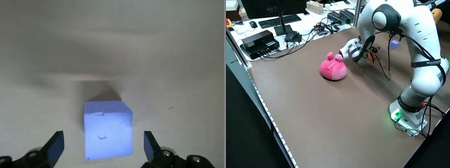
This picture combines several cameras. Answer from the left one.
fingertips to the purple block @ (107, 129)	0.2 inches
